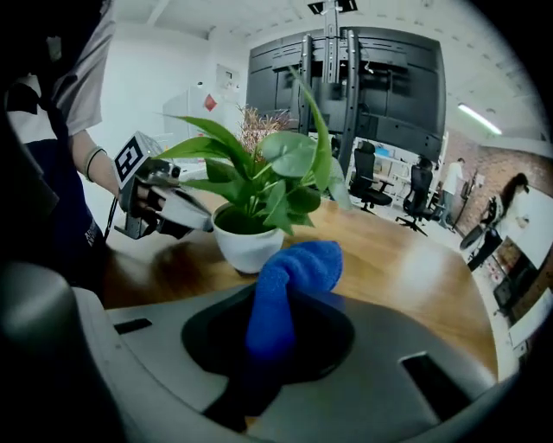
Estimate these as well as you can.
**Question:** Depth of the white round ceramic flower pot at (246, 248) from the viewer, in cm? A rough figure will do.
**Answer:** 15 cm

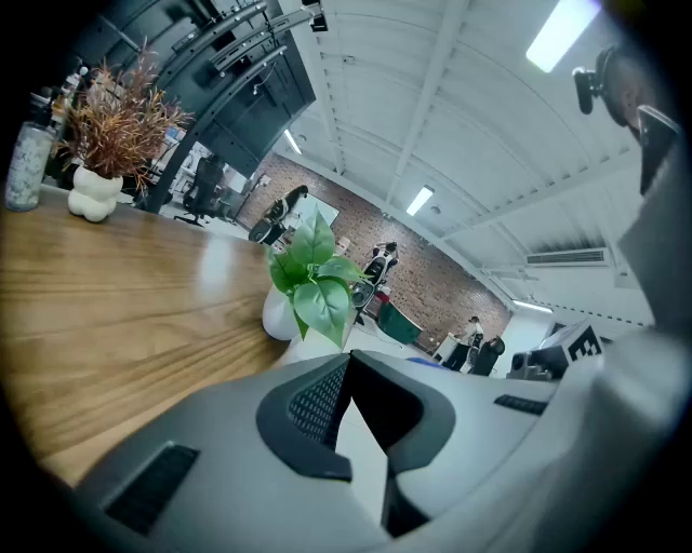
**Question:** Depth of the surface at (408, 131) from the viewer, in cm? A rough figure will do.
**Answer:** 178 cm

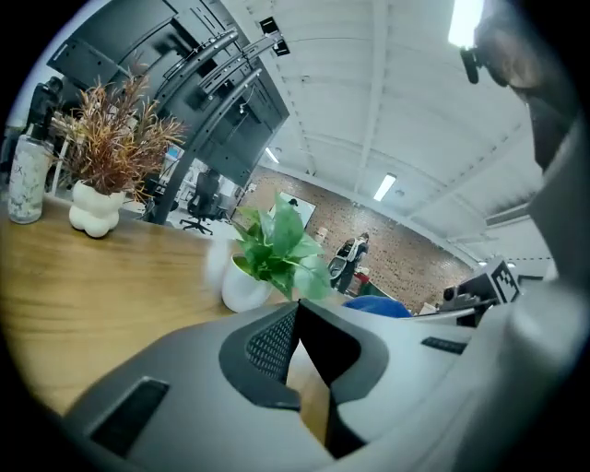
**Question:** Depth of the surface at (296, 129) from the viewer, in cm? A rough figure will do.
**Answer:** 245 cm

